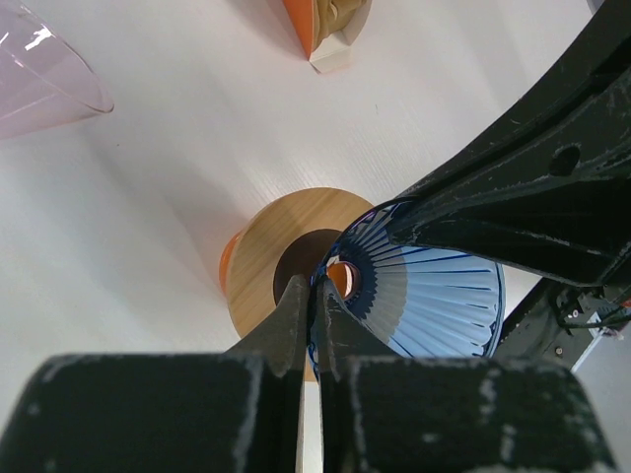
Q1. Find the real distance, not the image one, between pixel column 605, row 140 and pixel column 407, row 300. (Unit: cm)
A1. They're about 11.1 cm apart.

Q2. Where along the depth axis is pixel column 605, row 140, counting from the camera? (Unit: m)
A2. I'd say 0.097 m.

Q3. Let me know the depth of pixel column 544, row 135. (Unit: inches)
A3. 4.5 in or so.

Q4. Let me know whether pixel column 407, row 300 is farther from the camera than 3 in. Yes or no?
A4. yes

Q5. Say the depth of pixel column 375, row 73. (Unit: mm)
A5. It's roughly 419 mm from the lens.

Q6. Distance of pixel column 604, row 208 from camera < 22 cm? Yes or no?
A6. yes

